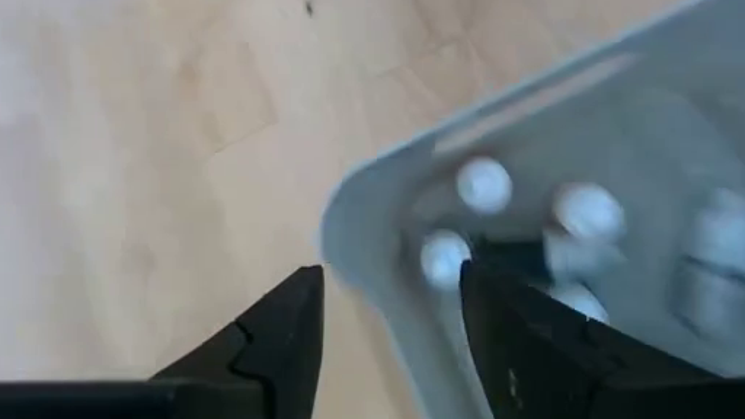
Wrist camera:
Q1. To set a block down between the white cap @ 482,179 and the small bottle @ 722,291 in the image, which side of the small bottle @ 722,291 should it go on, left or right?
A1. Left.

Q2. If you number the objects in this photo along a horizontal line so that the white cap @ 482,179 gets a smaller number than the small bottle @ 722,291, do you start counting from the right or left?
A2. Left.

